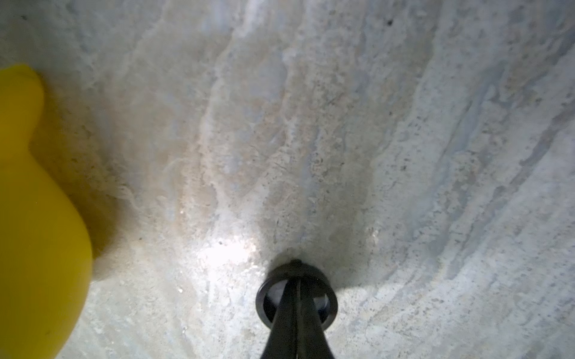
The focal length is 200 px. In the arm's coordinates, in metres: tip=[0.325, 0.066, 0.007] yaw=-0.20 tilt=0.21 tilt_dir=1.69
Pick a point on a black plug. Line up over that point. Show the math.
Black plug: pixel (266, 300)
Spot straight below the gripper: (294, 283)
Gap right in the picture ≈ -0.013 m
Gap up in the picture ≈ -0.005 m
Picture right, in the arm's axes = (cos(yaw), sin(yaw)) = (cos(-0.20), sin(-0.20)) = (0.980, -0.199)
Picture up, in the arm's axes = (-sin(yaw), cos(yaw)) = (0.199, 0.980)
Move = gap right × picture right + gap up × picture up = -0.013 × (0.980, -0.199) + (-0.005) × (0.199, 0.980) = (-0.014, -0.002) m
Target = tip + move = (0.325, 0.066) + (-0.014, -0.002) = (0.311, 0.064) m
Distance to move = √((-0.014)² + (-0.002)²) = 0.014 m
Already lined up (within 0.02 m)? 0.014 < 0.02, so yes
